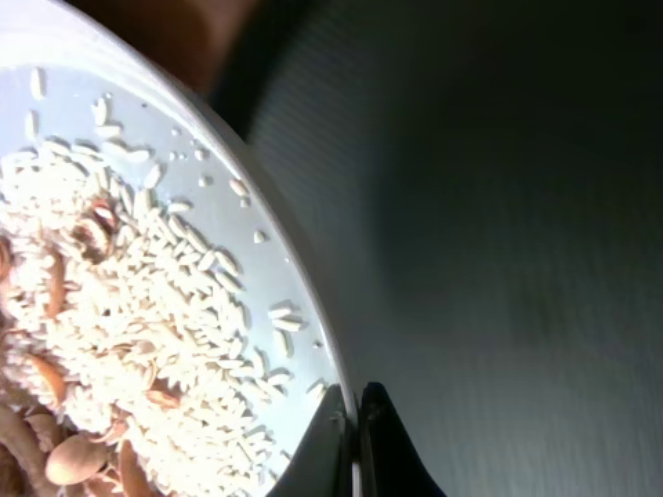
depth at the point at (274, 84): 22.2 cm
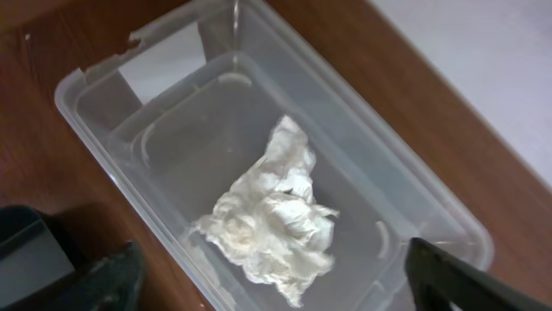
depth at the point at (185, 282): 27.7 cm
